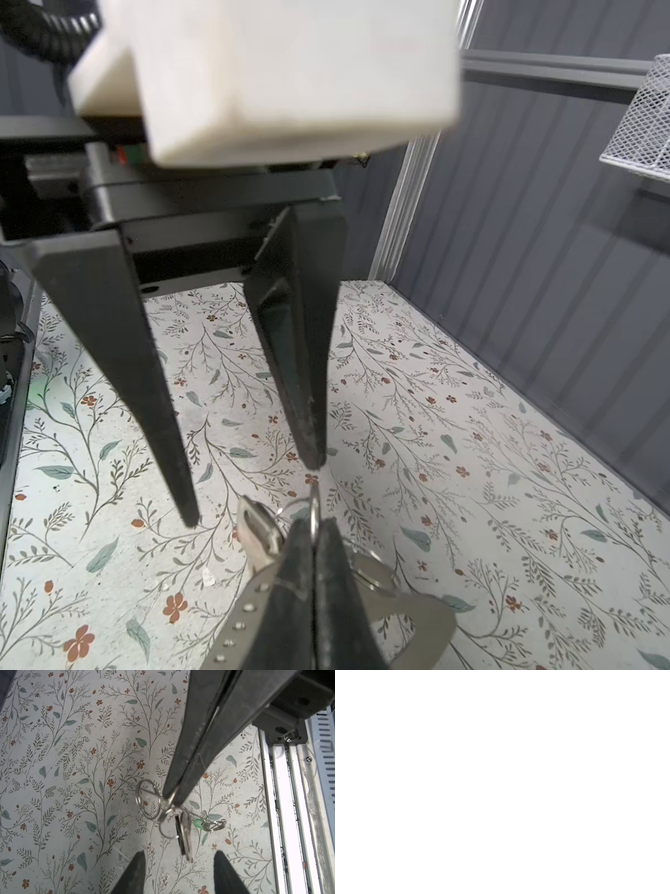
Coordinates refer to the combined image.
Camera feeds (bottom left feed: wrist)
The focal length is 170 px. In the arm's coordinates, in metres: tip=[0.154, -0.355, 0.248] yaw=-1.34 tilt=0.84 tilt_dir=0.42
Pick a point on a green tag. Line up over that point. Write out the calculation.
Green tag: at (197, 824)
Spot straight below the gripper: (203, 840)
Offset right in the picture ≈ -0.008 m
Offset up in the picture ≈ 0.027 m
Picture right, in the arm's axes = (cos(yaw), sin(yaw)) = (cos(-1.34), sin(-1.34)) = (0.229, -0.973)
Picture up, in the arm's axes = (-sin(yaw), cos(yaw)) = (0.973, 0.229)
Move = offset right · picture right + offset up · picture up = -0.008 · (0.229, -0.973) + 0.027 · (0.973, 0.229) = (0.024, 0.014) m
Goal = tip + move = (0.154, -0.355) + (0.024, 0.014) = (0.178, -0.341) m
Distance to move = √(0.024² + 0.014²) = 0.028 m
Lined up before moving (within 0.02 m)? 0.028 ≥ 0.02, so no
